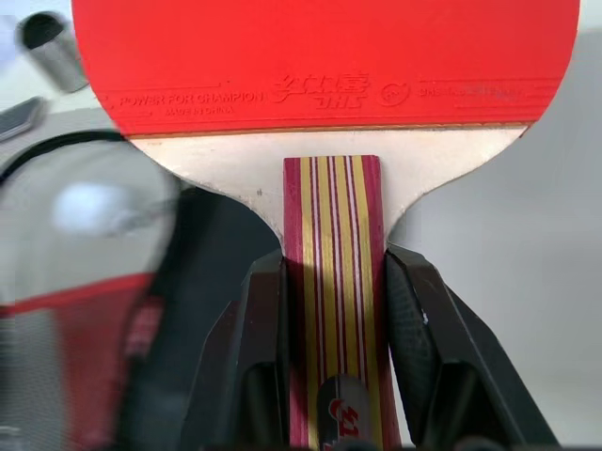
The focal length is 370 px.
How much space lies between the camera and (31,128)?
0.486 metres

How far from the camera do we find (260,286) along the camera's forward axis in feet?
0.245

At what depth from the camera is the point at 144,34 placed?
100 mm

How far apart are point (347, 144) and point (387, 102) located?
16 millimetres

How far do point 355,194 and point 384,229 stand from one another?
12 mm

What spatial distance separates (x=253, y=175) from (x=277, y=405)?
58 mm

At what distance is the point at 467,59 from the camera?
9.8cm

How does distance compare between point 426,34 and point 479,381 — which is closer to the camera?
point 479,381

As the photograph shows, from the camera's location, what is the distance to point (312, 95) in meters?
0.099

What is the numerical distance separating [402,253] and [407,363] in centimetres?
2.7

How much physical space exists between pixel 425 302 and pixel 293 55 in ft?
0.237

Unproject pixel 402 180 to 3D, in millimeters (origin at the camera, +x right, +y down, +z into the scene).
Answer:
(28, -13, 99)

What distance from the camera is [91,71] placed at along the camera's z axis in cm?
10.1

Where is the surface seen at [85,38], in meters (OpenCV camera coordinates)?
(-0.059, -0.053, 0.100)

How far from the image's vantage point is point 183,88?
10.0cm

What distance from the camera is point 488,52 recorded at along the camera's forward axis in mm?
97

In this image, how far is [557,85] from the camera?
9.8cm

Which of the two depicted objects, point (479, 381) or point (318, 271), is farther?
point (318, 271)

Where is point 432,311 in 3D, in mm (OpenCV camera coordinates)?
(24, 15, 66)

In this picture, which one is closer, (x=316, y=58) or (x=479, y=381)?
(x=479, y=381)

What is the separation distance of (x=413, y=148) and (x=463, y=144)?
14 mm
